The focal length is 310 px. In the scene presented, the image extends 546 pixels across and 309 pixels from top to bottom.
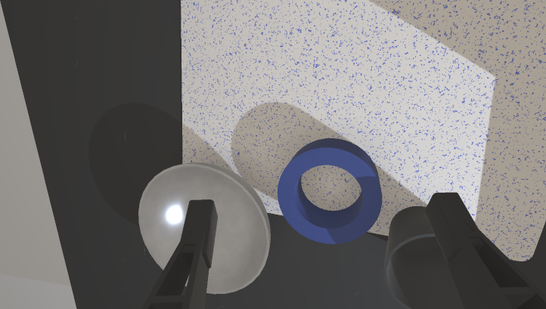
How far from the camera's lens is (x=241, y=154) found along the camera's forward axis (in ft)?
1.348

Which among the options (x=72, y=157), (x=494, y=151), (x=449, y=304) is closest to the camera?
(x=449, y=304)

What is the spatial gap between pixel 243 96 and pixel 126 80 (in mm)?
175

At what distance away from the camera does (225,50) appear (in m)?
0.380

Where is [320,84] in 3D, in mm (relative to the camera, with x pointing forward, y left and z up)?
(361, -55, 82)

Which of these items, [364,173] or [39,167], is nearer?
[364,173]

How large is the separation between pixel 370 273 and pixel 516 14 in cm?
33.0

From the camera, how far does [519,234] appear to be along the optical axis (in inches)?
13.70

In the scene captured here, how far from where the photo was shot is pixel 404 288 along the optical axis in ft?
1.070

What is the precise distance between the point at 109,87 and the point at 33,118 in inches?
6.41

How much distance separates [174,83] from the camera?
41.2cm

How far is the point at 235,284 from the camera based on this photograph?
395 mm

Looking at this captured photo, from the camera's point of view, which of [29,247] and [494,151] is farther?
[29,247]

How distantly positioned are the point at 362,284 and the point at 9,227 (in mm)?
2322

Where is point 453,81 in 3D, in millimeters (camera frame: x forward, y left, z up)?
(326, -189, 76)

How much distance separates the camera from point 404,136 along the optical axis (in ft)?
1.155

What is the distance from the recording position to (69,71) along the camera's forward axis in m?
0.450
